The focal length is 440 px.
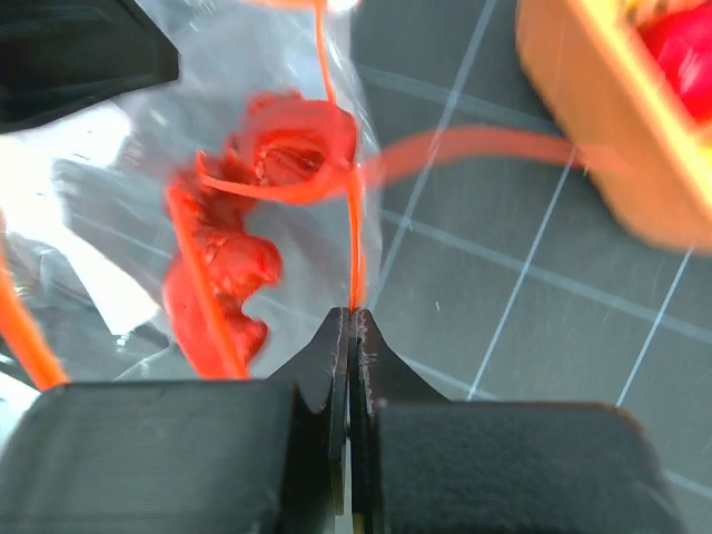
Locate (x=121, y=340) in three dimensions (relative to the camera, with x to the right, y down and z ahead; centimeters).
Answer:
(-22.7, 7.2, 41.7)

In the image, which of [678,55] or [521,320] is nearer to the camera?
[678,55]

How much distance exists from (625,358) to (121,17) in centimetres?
37.5

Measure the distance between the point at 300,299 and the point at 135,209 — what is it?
7.25 inches

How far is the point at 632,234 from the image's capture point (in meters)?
0.331

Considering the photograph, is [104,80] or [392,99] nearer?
[104,80]

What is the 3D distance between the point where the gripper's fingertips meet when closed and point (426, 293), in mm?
224

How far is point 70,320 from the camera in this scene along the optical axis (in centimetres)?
43.4

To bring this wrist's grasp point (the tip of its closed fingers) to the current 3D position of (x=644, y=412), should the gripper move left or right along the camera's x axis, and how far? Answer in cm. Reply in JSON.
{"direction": "right", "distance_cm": 2.5}

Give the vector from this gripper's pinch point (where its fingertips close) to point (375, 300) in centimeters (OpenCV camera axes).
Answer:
(1.8, 1.1, 22.5)

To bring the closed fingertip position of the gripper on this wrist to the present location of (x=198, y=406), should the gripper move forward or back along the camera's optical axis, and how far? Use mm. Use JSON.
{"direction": "back", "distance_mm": 116}

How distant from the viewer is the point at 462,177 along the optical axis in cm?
35.7

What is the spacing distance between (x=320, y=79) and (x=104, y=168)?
0.229 metres

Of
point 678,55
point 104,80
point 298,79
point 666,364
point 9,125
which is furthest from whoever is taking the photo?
point 298,79

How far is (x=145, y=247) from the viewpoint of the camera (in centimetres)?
41.0

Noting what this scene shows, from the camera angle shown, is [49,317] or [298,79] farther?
[49,317]

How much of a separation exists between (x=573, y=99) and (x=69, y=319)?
0.482m

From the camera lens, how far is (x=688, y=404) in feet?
1.065

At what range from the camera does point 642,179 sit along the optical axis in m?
0.236

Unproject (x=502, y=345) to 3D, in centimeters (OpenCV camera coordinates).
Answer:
(11.7, 6.4, 35.3)

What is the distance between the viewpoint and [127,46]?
0.139 meters

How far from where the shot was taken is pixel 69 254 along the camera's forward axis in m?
0.427

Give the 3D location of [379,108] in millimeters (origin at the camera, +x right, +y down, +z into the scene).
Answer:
(19, -135, 371)

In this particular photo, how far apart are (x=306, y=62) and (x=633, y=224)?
295 mm

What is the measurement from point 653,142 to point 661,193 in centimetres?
4.2

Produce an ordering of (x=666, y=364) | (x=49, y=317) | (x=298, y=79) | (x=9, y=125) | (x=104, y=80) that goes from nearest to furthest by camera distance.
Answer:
(x=9, y=125) → (x=104, y=80) → (x=666, y=364) → (x=298, y=79) → (x=49, y=317)

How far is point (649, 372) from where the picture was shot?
0.330m
